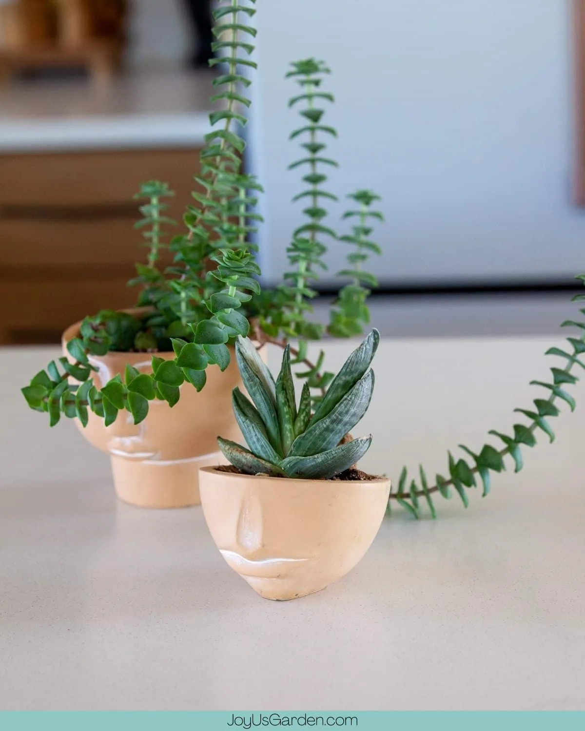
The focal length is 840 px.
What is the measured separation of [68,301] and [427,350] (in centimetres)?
181

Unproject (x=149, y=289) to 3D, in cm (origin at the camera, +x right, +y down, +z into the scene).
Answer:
(-13, -7, 75)

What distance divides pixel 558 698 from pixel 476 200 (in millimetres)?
2352

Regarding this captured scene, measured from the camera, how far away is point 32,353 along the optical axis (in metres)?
1.17

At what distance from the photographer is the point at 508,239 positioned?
105 inches

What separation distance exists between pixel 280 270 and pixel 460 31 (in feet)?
2.95

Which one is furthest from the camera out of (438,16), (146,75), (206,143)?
(146,75)

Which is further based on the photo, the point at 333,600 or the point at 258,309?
the point at 258,309

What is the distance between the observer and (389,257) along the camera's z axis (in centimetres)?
267

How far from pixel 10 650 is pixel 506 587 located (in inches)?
12.4

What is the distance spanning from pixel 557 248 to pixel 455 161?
42cm

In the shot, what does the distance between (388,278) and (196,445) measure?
210 cm

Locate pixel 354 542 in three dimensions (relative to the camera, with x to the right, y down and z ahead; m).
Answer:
(0.04, 0.11, 0.52)

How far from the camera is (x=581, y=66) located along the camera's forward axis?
98.6 inches

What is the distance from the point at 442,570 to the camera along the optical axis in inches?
23.0

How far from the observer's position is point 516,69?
8.32 ft

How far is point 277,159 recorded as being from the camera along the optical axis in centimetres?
268

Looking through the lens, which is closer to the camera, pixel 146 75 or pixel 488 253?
pixel 488 253

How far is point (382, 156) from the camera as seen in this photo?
2.63 metres

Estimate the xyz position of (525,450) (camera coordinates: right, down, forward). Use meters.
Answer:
(0.23, 0.08, 0.83)

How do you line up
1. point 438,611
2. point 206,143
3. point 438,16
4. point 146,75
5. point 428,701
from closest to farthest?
point 428,701
point 438,611
point 206,143
point 438,16
point 146,75

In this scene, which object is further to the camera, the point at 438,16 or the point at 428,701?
the point at 438,16

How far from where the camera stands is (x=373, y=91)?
2586 millimetres
